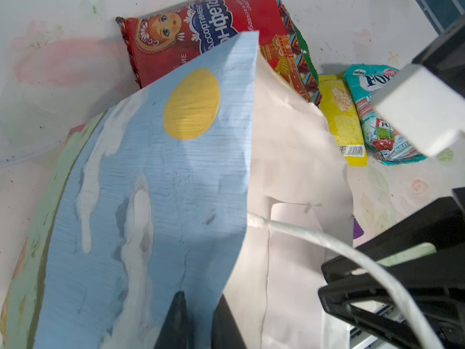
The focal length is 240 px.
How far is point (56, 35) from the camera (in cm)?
37.8
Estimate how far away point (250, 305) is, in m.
0.183
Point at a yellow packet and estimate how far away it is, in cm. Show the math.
Position in the image: (337, 106)
Opposite edges: (324, 75), (360, 166)
Size in the image = √((360 - 324)² + (166 - 75)²) = 98 px
True size ≈ 14.8 cm
Depth = focal length × true size / size in the image = 240 × 14.8 / 98 = 36.2 cm
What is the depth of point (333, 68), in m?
0.420
